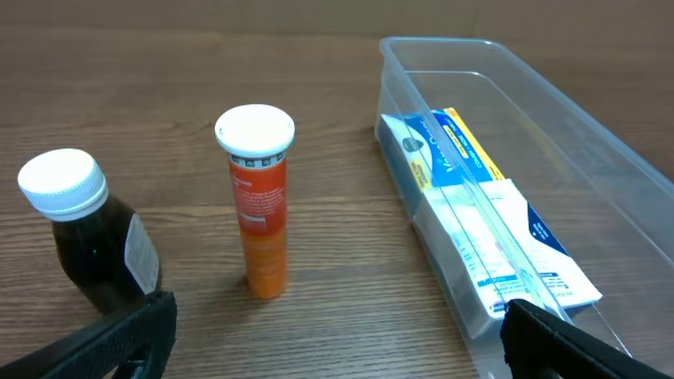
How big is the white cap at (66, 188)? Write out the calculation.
Physical size ≈ 3.3 cm
Edges: (43, 153), (84, 215)
Size in pixels = √((84 − 43)² + (215 − 153)²) = 74 px
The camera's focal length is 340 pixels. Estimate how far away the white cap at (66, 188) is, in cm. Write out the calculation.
Depth = focal length × physical size ÷ size in pixels = 340 × 3.3 ÷ 74 = 15.2 cm
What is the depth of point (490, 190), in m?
0.274
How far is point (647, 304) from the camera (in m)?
0.245
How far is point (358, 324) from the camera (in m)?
0.231
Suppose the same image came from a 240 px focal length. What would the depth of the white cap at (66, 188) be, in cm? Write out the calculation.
Depth = focal length × physical size ÷ size in pixels = 240 × 3.3 ÷ 74 = 10.7 cm
